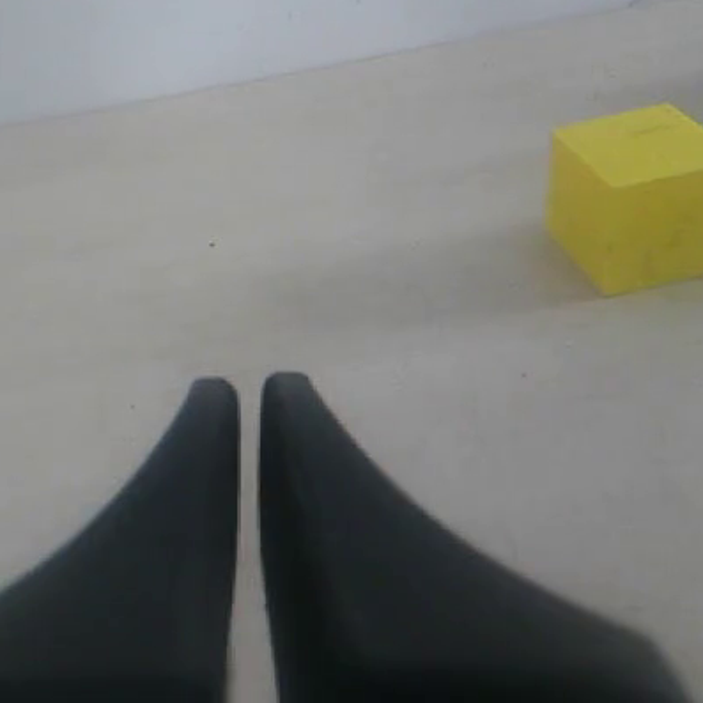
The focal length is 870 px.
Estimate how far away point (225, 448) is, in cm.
9.7
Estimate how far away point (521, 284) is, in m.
0.410
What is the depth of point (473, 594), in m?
0.067
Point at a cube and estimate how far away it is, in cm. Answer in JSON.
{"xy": [645, 195], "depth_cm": 36.6}
